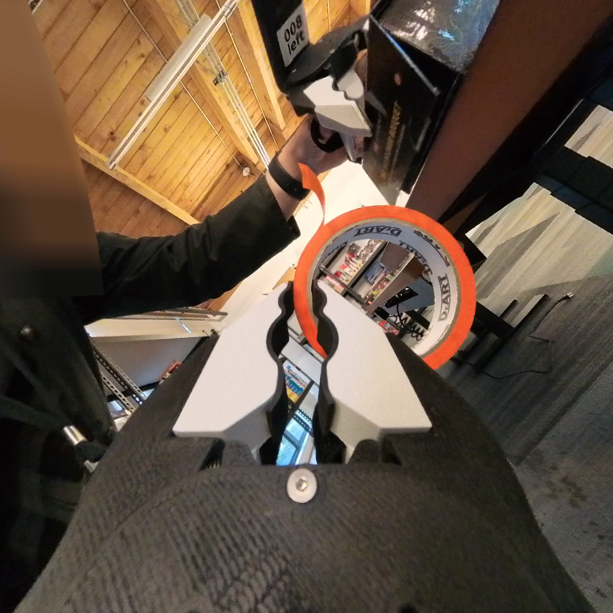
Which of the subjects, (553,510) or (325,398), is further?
(553,510)

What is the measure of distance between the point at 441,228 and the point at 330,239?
0.199 feet

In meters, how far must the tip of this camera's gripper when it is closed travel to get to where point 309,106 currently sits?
0.169

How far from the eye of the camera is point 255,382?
3.01 inches

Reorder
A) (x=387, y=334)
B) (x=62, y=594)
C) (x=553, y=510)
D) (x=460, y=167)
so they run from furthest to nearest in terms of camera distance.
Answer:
1. (x=553, y=510)
2. (x=460, y=167)
3. (x=387, y=334)
4. (x=62, y=594)

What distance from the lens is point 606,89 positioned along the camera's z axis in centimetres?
35.1

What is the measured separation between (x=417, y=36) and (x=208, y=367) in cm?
17.2

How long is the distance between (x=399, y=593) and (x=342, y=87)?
0.322m

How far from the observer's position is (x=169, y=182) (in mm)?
3092

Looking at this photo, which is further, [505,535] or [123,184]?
[123,184]

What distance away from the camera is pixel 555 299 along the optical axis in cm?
134.0

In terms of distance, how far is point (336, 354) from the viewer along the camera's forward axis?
0.086 metres

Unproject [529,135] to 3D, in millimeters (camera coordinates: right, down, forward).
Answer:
(341, -262, 394)

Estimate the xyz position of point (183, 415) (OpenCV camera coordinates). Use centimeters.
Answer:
(-3.2, 2.8, 6.7)

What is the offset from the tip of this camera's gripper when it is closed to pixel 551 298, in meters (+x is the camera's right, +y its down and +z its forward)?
(1.314, -0.032, 1.225)

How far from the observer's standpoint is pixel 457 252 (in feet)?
0.448

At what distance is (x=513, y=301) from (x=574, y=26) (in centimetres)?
203.2

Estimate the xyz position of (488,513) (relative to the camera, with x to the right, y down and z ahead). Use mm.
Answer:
(35, 40, 49)

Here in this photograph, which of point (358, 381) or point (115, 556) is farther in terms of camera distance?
point (358, 381)

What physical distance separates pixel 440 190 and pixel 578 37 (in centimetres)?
11.2

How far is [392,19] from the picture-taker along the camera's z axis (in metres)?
0.125

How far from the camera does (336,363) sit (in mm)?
83

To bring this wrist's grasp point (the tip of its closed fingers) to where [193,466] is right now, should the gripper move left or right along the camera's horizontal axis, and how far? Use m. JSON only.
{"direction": "left", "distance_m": 0.023}

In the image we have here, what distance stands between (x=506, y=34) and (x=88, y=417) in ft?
1.375

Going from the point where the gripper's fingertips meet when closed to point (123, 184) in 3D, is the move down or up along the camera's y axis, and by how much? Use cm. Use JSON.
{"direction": "up", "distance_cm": 127.2}

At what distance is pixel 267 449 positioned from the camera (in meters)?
0.281

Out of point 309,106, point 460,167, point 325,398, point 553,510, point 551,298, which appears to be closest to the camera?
point 325,398
